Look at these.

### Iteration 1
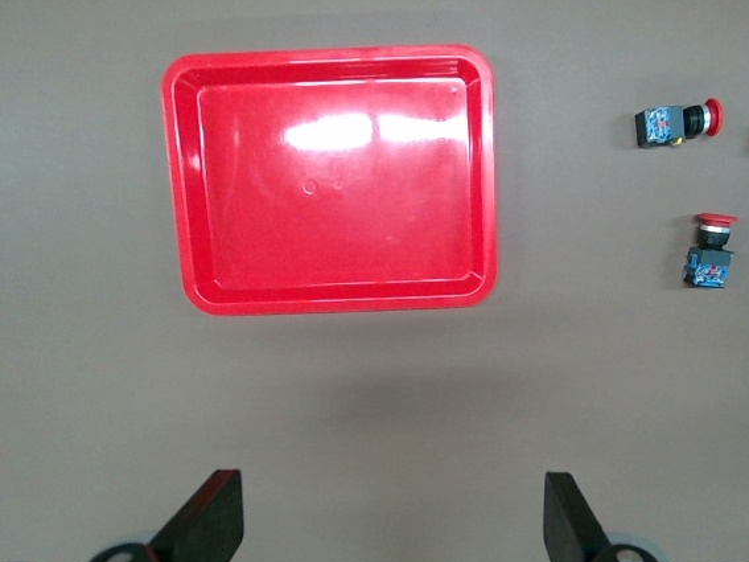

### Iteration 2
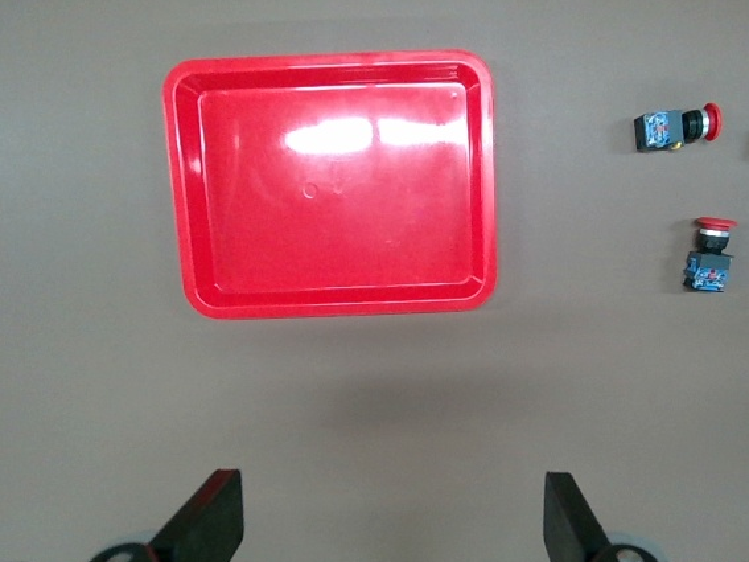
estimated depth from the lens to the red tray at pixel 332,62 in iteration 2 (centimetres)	50.3
